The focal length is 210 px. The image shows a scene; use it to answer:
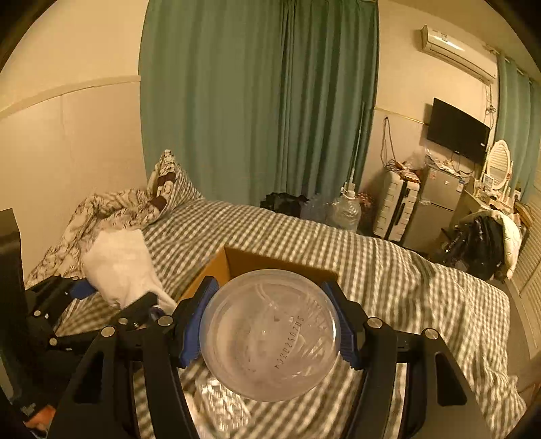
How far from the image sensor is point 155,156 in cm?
78.4

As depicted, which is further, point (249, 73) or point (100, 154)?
point (249, 73)

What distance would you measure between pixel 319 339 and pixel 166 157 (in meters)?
0.65

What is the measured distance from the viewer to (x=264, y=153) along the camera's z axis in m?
1.89

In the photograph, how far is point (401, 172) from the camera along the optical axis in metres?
1.46

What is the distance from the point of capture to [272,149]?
2.06m

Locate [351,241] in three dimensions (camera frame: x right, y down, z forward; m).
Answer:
(0.224, 0.042, 0.548)

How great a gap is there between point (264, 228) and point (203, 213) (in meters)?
0.21

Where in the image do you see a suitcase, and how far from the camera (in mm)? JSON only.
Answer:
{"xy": [395, 209], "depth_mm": 1530}

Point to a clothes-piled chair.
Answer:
(483, 243)

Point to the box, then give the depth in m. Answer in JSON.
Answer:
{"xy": [256, 261], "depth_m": 0.380}

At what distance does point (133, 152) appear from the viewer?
0.65m

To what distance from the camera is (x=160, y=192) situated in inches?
21.08

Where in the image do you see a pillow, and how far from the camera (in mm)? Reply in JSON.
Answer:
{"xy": [168, 182], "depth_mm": 540}

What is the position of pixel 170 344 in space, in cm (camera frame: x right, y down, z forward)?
(-4.1, 4.8, 6.8)

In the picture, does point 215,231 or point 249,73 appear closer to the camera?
point 215,231

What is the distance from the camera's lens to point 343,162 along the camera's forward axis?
6.582 ft

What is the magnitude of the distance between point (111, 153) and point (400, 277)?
959mm

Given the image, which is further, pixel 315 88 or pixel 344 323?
pixel 315 88

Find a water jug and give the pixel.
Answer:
[344, 209]

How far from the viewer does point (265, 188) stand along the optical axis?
2148 mm

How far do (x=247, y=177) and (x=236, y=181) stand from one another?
0.15 meters

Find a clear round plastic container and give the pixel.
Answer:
(270, 337)
